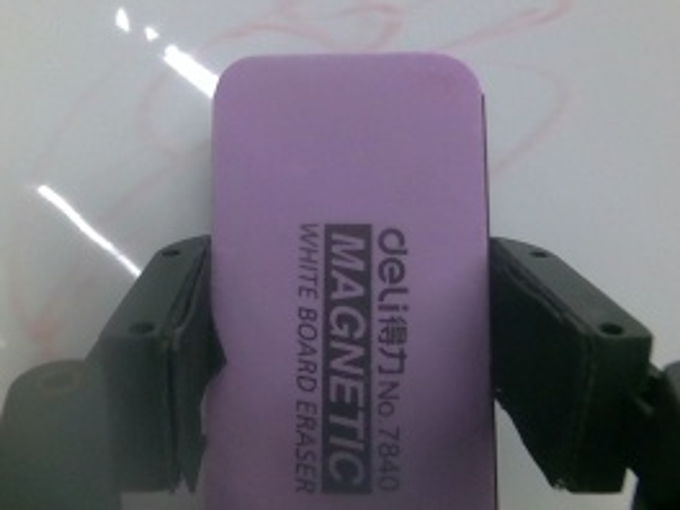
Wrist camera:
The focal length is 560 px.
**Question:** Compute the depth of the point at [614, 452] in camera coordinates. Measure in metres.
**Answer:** 0.073 m

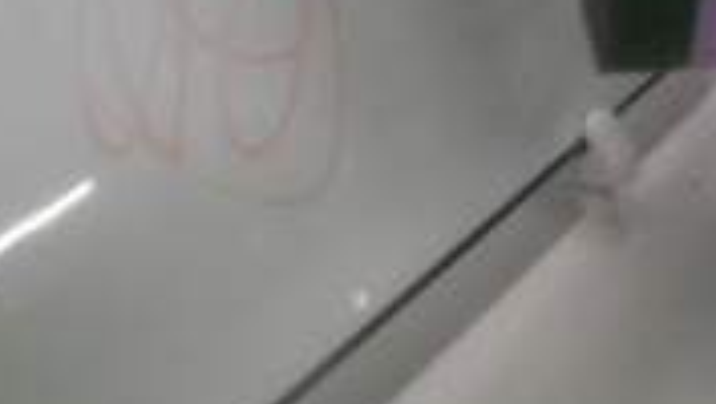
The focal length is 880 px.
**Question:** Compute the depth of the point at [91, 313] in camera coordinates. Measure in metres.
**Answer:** 0.163 m

